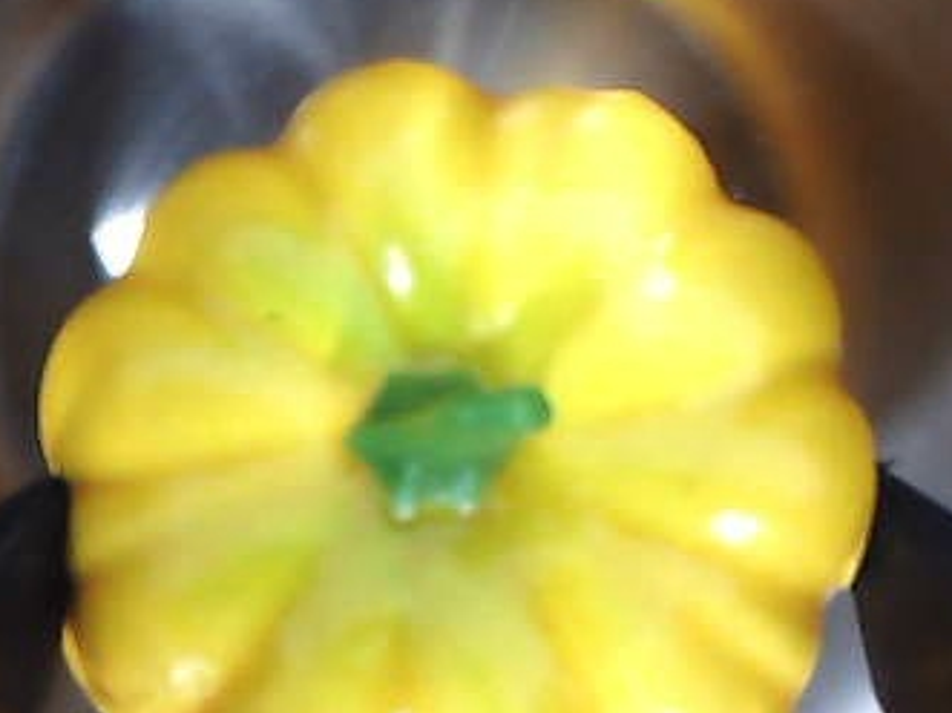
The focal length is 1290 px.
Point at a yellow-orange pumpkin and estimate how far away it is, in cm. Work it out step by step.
Position in the image: (450, 470)
Endpoints: (70, 481), (872, 481)
Apparent size = 872 - 70 = 802 px
Real size: about 6.4 cm
Distance = focal length * real size / apparent size = 1290 * 6.4 / 802 = 10.3 cm
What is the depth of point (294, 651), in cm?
9.6
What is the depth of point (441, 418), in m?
0.10
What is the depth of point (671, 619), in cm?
9.6
